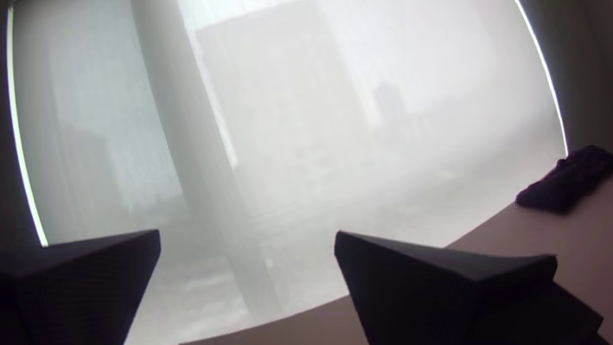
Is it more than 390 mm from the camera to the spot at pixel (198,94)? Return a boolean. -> True
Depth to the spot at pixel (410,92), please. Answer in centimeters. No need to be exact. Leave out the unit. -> 75
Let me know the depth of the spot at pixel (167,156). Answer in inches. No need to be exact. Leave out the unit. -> 25
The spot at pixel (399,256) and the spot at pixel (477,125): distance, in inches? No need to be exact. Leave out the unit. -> 35
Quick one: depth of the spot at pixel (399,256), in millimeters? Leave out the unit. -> 73
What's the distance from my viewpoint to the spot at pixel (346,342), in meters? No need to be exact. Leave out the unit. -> 0.42
